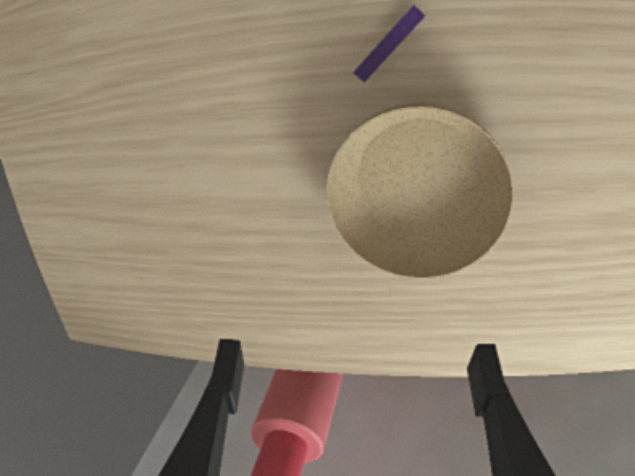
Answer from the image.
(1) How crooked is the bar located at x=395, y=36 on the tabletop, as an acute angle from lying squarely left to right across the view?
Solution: 51°.
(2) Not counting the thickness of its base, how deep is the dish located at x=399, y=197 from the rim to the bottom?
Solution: 0.036 metres.
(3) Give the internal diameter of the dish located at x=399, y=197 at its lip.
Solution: 0.134 metres.
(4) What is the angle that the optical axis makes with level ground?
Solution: 58°.
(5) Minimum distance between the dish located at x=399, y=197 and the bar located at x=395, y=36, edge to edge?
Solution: 0.027 metres.
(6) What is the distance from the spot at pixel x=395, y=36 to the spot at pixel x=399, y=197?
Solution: 0.128 metres.
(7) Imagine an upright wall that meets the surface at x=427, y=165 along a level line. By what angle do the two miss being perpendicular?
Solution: 0°.
